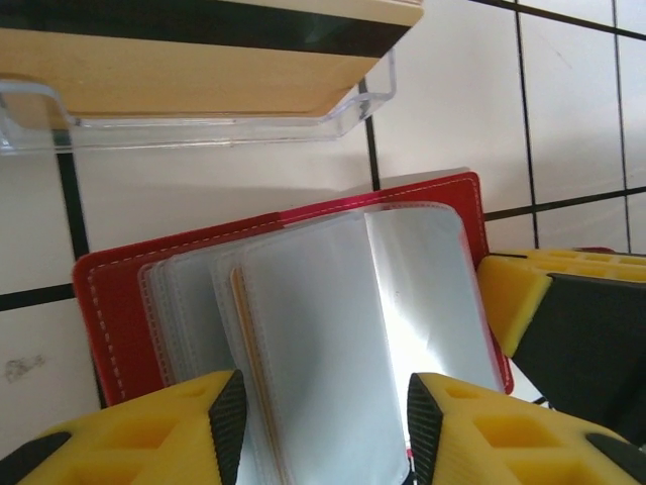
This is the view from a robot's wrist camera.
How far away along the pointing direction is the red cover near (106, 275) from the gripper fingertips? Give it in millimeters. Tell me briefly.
17 millimetres ahead.
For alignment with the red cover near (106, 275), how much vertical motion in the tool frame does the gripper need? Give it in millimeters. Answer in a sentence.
Move 21 millimetres up.
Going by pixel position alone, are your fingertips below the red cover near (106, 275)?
Yes.
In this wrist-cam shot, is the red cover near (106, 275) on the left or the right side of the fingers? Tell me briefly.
Left for the red cover near (106, 275).
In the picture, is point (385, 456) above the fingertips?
No.
